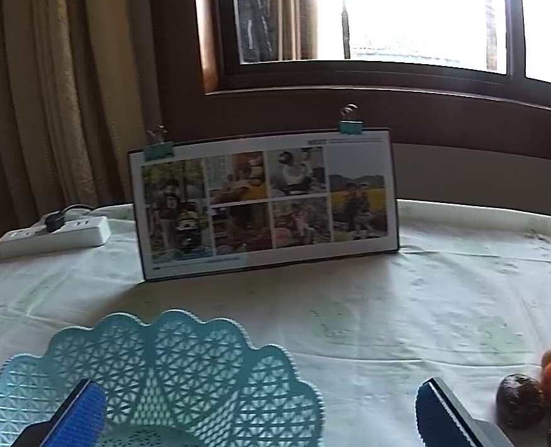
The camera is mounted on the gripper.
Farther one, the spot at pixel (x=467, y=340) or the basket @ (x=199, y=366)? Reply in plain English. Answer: Ranking the spot at pixel (x=467, y=340) and the basket @ (x=199, y=366) by depth, the farther comes out as the spot at pixel (x=467, y=340).
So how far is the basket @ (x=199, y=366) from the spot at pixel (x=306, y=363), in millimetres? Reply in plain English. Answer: The actual distance between the basket @ (x=199, y=366) and the spot at pixel (x=306, y=363) is close to 86 millimetres.
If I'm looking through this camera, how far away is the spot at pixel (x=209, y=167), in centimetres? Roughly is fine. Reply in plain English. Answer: Relative to the camera, the spot at pixel (x=209, y=167) sits at a depth of 41 centimetres.
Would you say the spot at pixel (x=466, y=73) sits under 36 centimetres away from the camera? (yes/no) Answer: no
